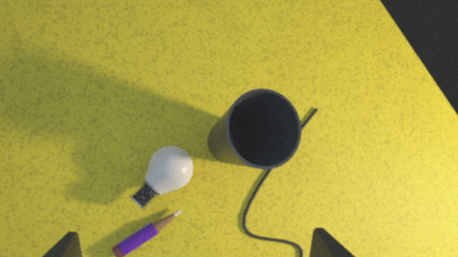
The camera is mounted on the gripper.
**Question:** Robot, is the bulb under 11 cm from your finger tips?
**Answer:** no

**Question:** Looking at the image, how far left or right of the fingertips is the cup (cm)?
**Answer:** 7.9 to the right

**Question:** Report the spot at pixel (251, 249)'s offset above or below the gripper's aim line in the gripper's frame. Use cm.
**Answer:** 20.5 down

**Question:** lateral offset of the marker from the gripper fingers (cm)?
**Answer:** 6.3 to the left

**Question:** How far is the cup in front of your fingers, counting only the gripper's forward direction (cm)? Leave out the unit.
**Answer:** 30.3

